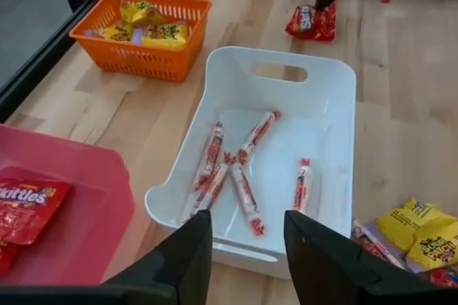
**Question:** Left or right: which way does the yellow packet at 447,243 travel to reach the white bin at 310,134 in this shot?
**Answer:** left

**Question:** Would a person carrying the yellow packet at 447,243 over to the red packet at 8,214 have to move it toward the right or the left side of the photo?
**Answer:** left

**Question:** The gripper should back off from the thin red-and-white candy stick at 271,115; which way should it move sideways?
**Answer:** left

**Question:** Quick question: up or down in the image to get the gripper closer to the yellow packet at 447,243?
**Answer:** down

